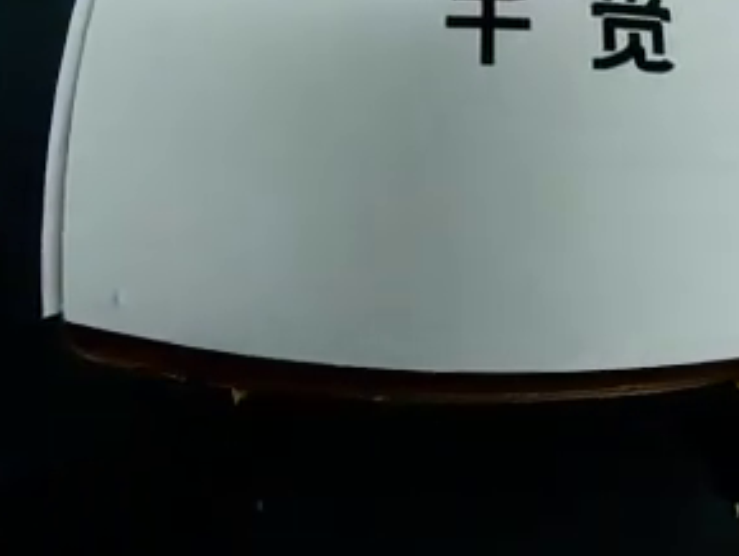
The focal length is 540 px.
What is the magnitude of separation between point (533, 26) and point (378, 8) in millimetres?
24

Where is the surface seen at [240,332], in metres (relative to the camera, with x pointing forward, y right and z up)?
(0.079, -0.019, -0.009)

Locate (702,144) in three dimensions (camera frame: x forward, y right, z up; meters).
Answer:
(0.067, 0.049, 0.018)

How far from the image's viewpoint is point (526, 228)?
7.2 cm

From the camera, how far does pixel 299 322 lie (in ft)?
0.257

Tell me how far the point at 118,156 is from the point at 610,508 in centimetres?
13.0

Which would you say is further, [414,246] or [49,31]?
[49,31]

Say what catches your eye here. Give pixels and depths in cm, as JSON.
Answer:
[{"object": "box", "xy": [510, 174], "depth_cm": 7.2}]

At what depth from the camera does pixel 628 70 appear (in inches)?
2.67

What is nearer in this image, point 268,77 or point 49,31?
point 268,77

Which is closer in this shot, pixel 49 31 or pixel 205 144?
pixel 205 144

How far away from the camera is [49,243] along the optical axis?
8.7 centimetres

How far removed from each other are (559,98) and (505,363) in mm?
39

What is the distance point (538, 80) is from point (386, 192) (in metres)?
0.028

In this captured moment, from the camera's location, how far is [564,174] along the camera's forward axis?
71mm

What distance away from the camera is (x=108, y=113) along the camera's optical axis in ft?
0.274

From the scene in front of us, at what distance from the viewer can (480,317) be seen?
7.4 cm

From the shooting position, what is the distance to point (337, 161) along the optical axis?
0.077 meters
